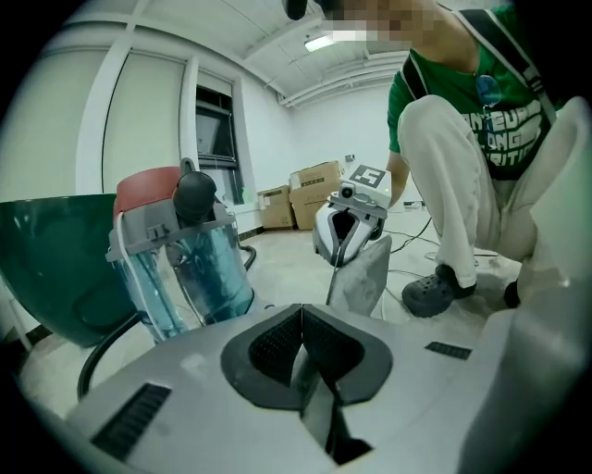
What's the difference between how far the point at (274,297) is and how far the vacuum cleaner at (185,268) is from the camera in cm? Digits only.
32.4
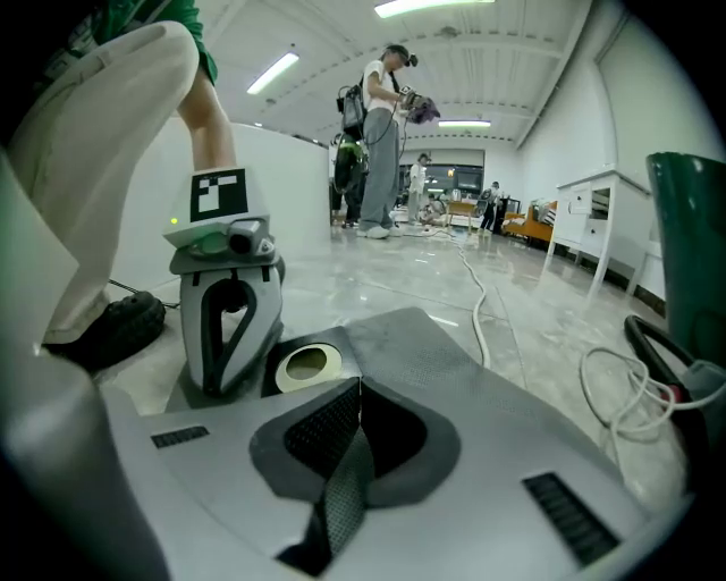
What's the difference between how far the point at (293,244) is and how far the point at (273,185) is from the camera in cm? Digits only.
18.1
